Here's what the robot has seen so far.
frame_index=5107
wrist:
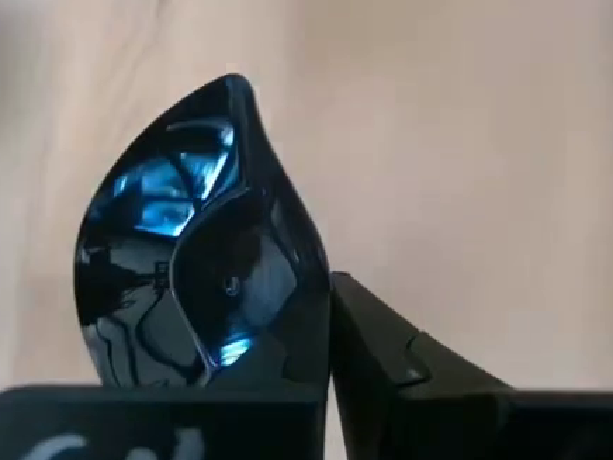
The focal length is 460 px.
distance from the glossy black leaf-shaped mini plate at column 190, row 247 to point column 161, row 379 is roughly 3 cm
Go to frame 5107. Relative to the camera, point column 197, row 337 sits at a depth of 10 cm.
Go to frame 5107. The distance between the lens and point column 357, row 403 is 8 cm.
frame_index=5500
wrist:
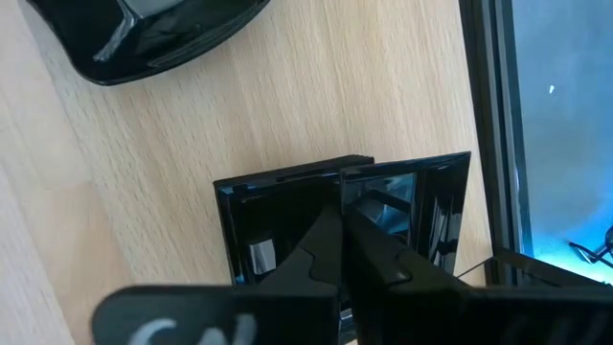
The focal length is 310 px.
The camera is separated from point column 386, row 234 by 8 cm.
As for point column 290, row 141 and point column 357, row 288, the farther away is point column 290, row 141.
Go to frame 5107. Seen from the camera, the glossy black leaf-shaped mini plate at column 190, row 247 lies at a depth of 10 cm.
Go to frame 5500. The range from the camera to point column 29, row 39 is 14 cm.
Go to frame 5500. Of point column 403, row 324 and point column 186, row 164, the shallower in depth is point column 403, row 324.
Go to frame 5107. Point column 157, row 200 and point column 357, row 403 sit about 6 cm from each other.
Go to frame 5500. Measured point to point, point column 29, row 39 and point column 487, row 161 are 30 cm apart.
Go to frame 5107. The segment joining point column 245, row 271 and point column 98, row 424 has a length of 7 cm.
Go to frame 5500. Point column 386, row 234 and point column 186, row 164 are 13 cm apart.
